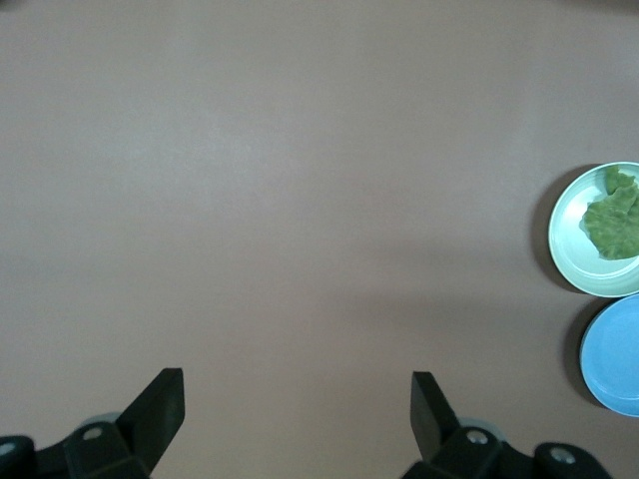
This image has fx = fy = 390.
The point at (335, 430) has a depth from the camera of sixty-two centimetres.
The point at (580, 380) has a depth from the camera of sixty-one centimetres.
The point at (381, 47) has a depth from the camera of fifty-six centimetres.
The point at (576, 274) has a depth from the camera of fifty-seven centimetres.
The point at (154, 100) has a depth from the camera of fifty-seven centimetres.
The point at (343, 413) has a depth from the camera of sixty-two centimetres.
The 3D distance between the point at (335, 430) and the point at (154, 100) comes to fifty-eight centimetres.
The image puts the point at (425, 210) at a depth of fifty-eight centimetres.
